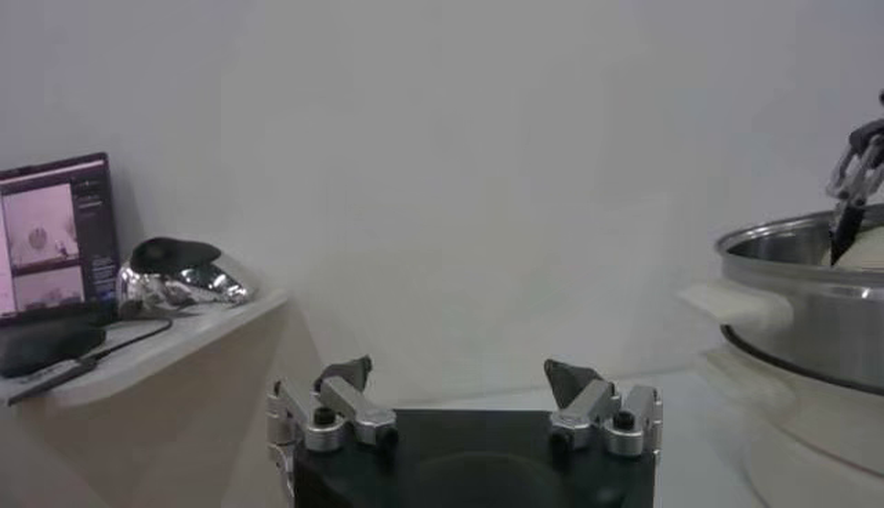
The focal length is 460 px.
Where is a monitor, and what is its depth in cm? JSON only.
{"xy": [60, 256], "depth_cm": 77.8}
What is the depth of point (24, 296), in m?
0.792
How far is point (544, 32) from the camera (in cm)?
64.9
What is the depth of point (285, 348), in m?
0.768
